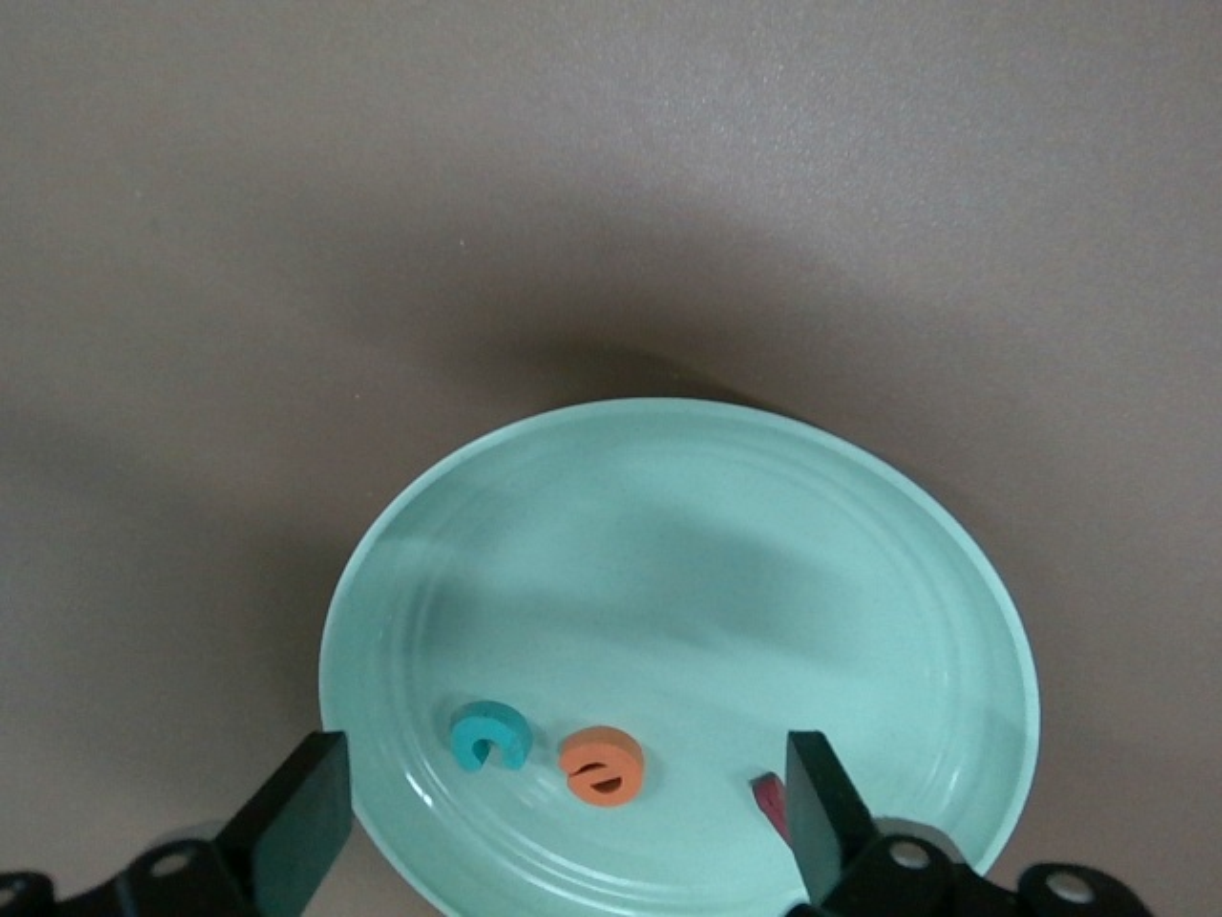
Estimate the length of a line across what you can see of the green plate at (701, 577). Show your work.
True size ≈ 18.8 cm
Opposite edges: (321, 658), (1030, 658)
Size in the image = 1030 - 321 = 709 px
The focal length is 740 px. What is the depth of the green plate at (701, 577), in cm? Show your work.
Depth = focal length × true size / size in the image = 740 × 18.8 / 709 = 19.6 cm
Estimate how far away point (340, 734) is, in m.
0.147
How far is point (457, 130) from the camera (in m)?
0.184
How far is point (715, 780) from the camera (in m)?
0.235
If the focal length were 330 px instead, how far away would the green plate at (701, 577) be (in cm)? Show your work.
Depth = focal length × true size / size in the image = 330 × 18.8 / 709 = 8.8 cm
